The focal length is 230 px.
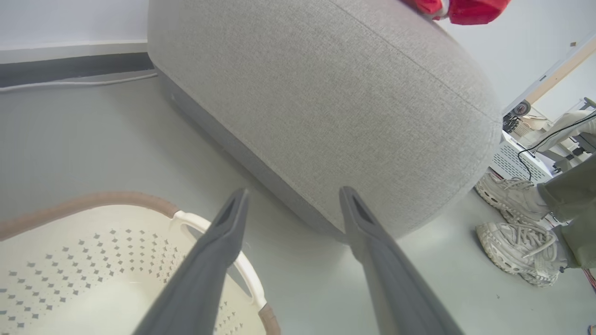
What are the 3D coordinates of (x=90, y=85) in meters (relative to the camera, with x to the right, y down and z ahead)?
(-0.432, -0.188, 0.441)

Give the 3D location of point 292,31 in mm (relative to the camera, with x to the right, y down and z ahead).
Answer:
(-10, -166, 256)

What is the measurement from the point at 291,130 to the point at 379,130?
11.1 centimetres

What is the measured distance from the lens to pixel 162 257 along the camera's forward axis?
0.741 ft

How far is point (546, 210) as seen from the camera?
2.467ft

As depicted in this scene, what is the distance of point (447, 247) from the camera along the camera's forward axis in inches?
24.12

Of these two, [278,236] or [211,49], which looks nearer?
[211,49]

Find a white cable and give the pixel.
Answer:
[79,83]

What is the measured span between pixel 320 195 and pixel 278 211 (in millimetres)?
162

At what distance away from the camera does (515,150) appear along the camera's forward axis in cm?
110.7

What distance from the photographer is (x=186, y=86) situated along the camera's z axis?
0.368 m

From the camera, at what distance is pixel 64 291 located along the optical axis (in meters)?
0.214

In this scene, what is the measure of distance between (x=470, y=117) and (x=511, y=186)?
933mm

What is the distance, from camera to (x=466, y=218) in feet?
2.503

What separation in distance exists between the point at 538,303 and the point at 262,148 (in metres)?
0.904

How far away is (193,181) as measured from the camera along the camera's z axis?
1.351 feet

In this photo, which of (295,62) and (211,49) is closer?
(295,62)

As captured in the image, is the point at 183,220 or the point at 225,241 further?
the point at 183,220
